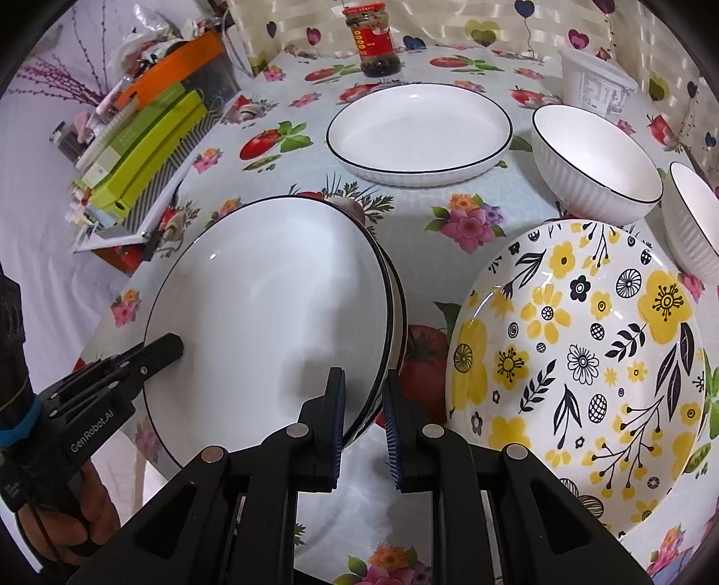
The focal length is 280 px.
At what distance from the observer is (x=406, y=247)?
19.4cm

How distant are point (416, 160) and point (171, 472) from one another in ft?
1.189

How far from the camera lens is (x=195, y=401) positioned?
0.499 ft

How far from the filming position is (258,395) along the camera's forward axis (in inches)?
6.08

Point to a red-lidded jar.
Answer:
(372,40)

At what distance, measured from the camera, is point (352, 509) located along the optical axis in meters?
0.135

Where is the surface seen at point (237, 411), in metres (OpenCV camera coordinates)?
(-0.076, 0.065, 0.151)

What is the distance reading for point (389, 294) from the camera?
12.1 centimetres

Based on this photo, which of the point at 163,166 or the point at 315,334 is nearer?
the point at 315,334

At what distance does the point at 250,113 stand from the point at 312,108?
5.69 inches

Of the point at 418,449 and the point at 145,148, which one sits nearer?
the point at 418,449

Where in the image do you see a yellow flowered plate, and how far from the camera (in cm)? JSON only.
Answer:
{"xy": [579, 360], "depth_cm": 12.5}

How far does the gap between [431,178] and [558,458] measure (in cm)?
20.6

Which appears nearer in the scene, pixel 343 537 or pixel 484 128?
pixel 343 537

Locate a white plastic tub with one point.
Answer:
(597,85)

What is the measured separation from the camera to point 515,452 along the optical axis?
0.063 metres

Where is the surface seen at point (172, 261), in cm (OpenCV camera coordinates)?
(-22.4, -5.3, 27.4)

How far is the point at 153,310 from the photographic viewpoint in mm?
163

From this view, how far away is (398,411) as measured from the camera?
3.52 inches

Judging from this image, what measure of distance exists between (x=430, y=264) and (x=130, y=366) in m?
0.206
